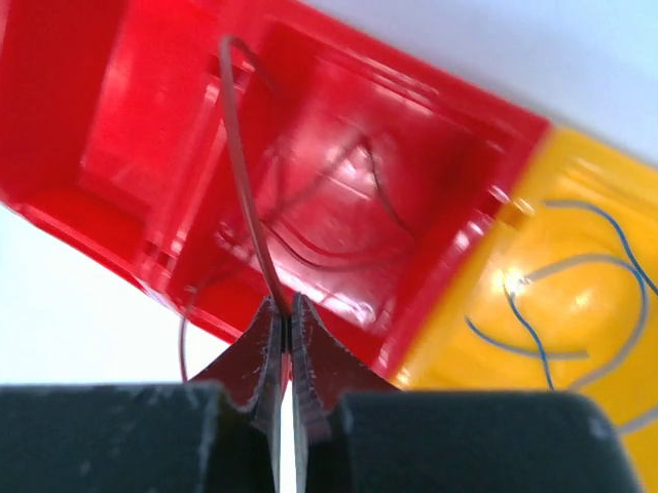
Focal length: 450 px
Estimate how far from the lens the spot at pixel column 267, row 51 is. Round it. Write numbers in words.

eighteen centimetres

Which of the spot at pixel column 188, row 295 or the spot at pixel column 87, row 183 is the shorter distance from the camera?

the spot at pixel column 188, row 295

What's the depth to the spot at pixel column 339, row 80? Round it. Write numbers in words.

twenty-four centimetres

What is the depth value of the spot at pixel column 257, row 295? Round it. Write numbers in words.

twenty-eight centimetres

Please tell me the depth of the spot at pixel column 81, row 139 as seen from the camera. Round it. Write numbers in words.

twenty-seven centimetres

